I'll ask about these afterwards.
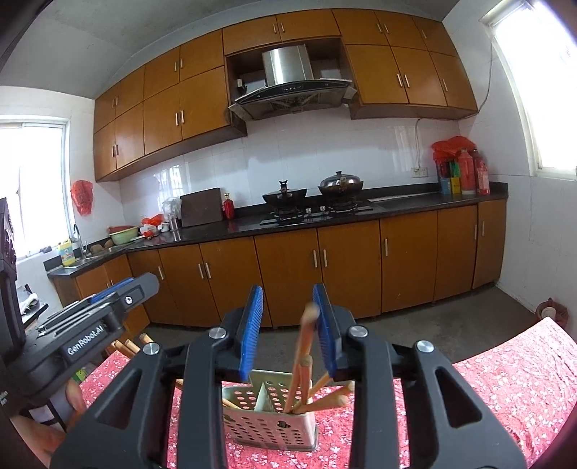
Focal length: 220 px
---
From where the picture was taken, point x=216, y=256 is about 139 centimeters away.
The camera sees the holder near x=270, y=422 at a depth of 19 centimeters.
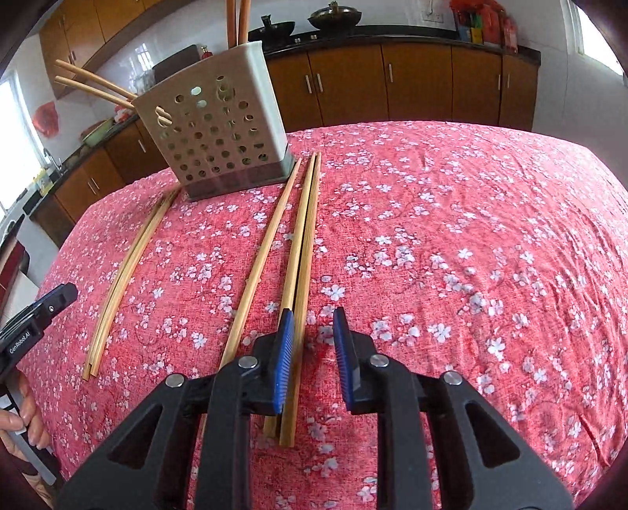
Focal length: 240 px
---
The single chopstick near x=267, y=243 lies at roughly 18 centimeters from the camera.
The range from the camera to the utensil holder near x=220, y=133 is 19 centimeters.
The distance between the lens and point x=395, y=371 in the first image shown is 7 centimeters.
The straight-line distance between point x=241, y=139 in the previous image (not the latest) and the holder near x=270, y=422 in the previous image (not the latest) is 193 centimeters.
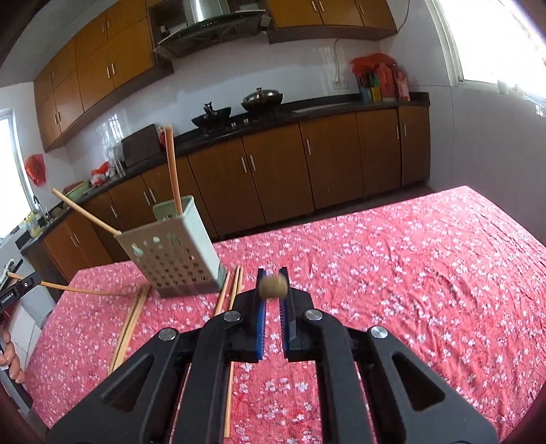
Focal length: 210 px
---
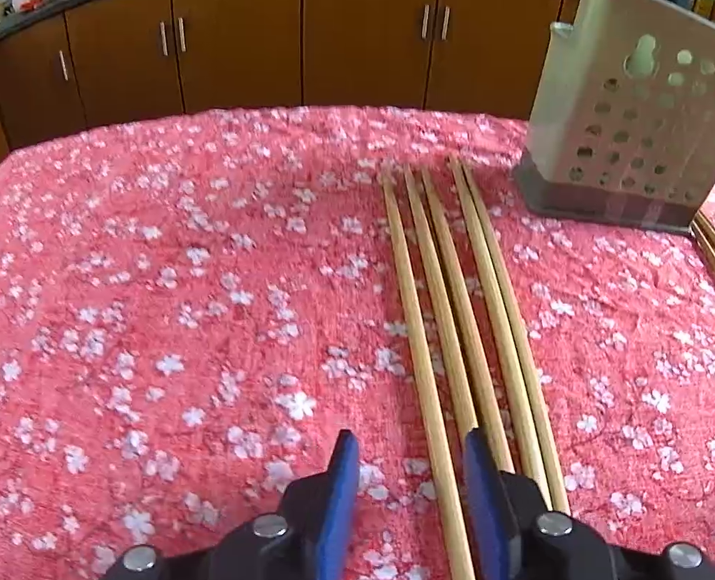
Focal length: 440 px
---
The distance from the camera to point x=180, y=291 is 19 centimeters.
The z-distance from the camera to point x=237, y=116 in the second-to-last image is 161 centimeters.
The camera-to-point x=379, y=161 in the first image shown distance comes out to 169 centimeters.
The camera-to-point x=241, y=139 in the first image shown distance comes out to 178 centimeters.
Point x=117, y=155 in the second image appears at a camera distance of 122 centimeters.
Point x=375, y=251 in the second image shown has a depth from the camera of 16 centimeters.
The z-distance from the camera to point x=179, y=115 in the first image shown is 141 centimeters.
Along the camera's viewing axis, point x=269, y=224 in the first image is 139 centimeters out.
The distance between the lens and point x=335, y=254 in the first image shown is 132 centimeters.
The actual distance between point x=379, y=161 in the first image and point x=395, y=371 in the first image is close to 190 centimeters.
